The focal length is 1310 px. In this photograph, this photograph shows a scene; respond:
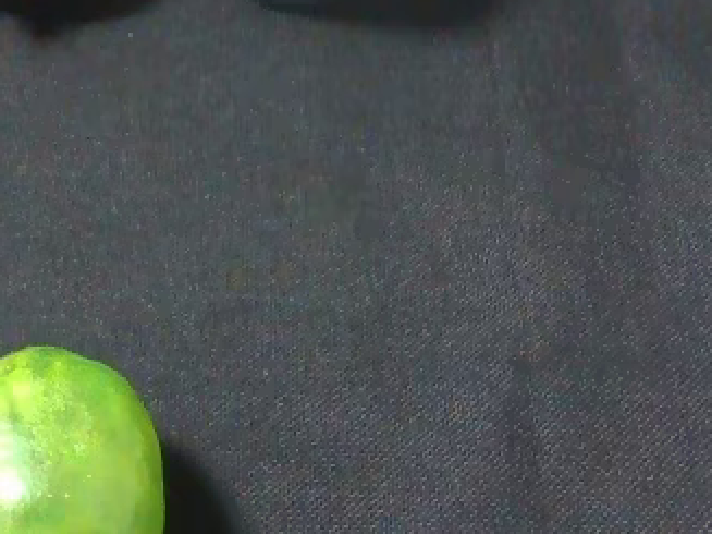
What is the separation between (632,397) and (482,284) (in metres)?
0.062

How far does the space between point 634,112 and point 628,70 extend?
0.021m

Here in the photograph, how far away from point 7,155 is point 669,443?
25.0 centimetres

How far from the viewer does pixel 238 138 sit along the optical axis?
482mm

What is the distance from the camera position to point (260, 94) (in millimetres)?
495

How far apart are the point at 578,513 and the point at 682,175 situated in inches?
5.63

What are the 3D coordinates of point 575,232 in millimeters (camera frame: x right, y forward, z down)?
(77, 462, -12)

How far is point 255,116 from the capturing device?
0.488m

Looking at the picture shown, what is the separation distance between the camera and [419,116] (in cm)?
49.1

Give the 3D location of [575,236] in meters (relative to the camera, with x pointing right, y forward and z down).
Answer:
(0.077, 0.461, -0.011)

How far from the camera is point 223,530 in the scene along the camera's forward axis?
390mm

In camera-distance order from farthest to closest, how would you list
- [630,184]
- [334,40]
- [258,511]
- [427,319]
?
[334,40] → [630,184] → [427,319] → [258,511]

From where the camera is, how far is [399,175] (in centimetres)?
47.4

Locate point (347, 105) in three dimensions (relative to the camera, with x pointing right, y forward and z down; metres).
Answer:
(-0.003, 0.494, -0.061)

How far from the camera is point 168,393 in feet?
1.368

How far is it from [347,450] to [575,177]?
139 millimetres

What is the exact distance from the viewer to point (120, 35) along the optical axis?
0.511m

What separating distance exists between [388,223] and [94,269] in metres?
0.103

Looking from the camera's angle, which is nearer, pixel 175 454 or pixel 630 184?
pixel 175 454

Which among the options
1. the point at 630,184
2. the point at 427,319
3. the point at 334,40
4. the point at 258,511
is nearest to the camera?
the point at 258,511

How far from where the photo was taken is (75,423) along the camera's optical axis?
0.347 m

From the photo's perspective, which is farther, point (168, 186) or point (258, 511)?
point (168, 186)

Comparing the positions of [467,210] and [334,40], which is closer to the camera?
[467,210]
